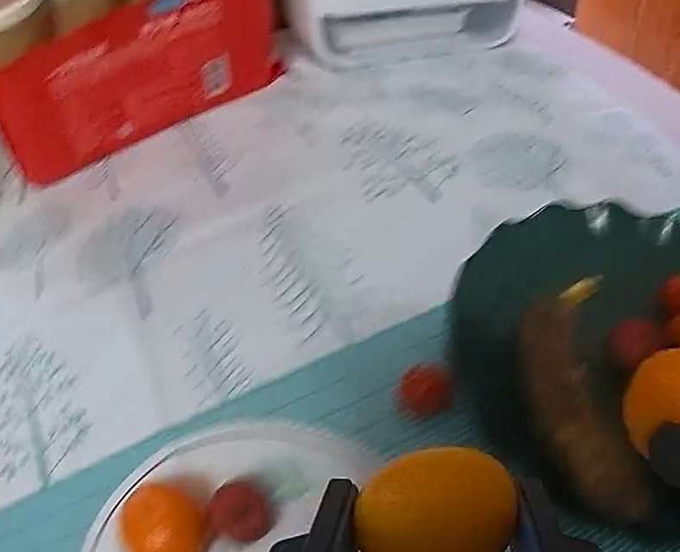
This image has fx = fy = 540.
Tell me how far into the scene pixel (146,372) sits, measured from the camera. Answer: approximately 31.6 centimetres
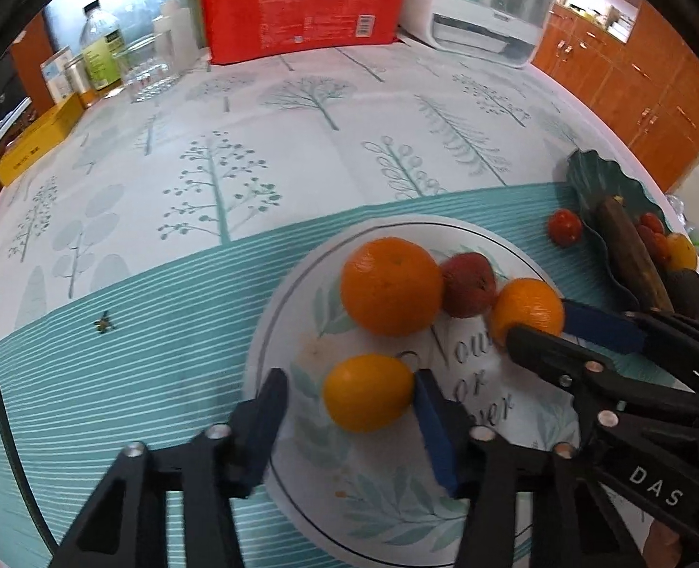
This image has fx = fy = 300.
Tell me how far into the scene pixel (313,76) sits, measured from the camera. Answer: approximately 26.9 centimetres
